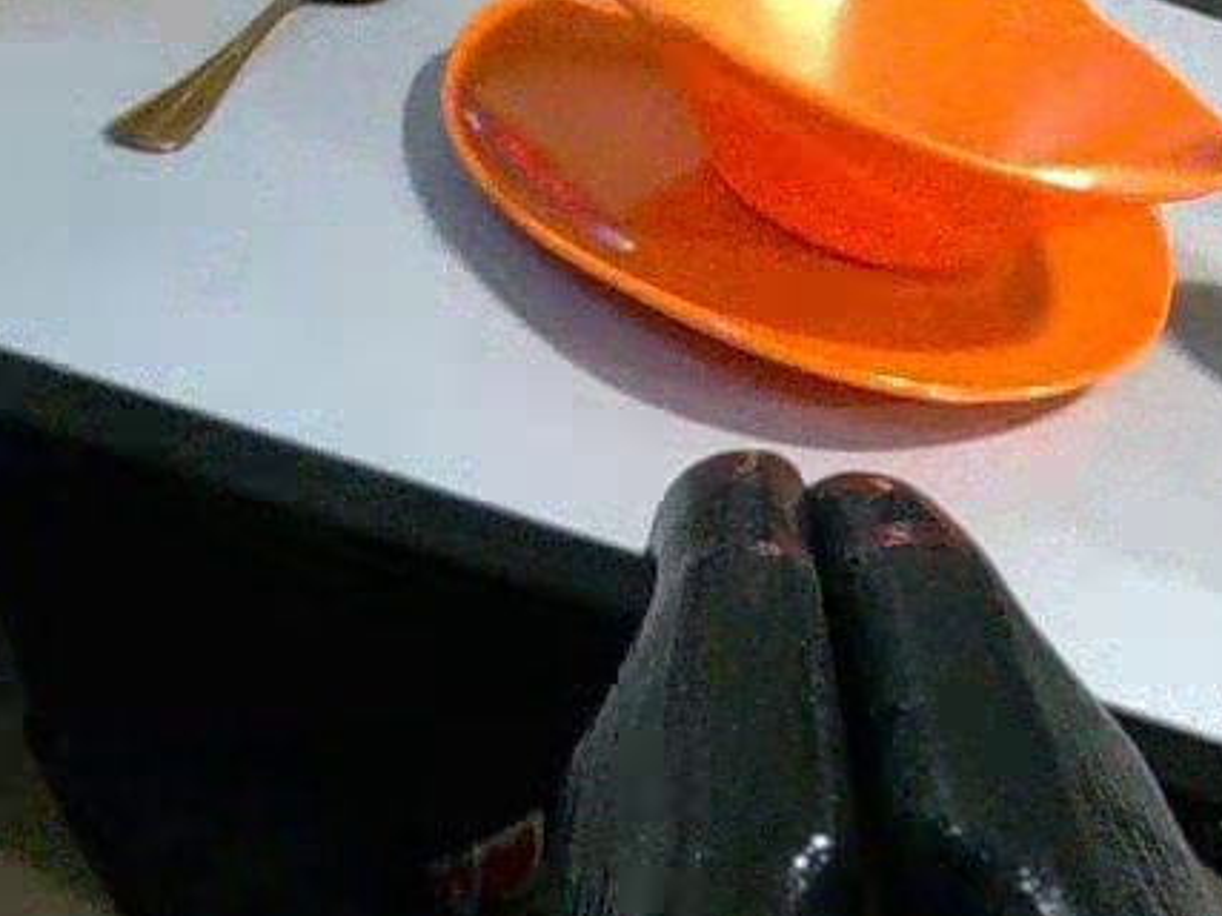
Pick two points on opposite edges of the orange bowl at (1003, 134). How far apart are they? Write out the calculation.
Real size ≈ 13.6 cm
Edges: (655, 36), (1206, 191)
Size in pixels = √((1206 − 655)² + (191 − 36)²) = 572 px
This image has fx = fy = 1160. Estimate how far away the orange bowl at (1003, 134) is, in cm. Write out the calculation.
Depth = focal length × real size / size in pixels = 1160 × 13.6 / 572 = 27.6 cm
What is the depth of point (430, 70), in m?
0.37
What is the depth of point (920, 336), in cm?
29.7
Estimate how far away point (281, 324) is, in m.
0.25
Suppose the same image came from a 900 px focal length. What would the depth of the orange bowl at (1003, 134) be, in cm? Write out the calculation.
Depth = focal length × real size / size in pixels = 900 × 13.6 / 572 = 21.4 cm
